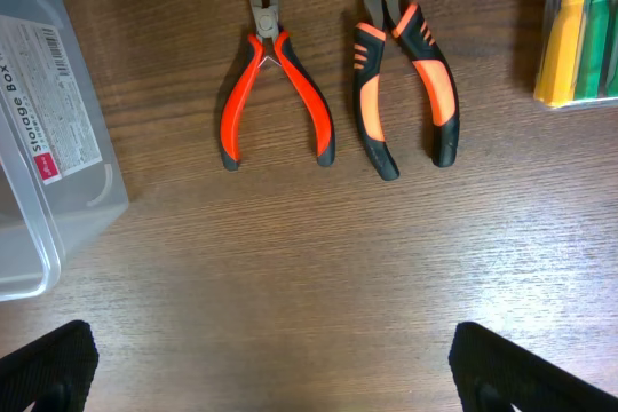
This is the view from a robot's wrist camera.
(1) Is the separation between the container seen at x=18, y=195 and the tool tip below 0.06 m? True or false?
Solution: false
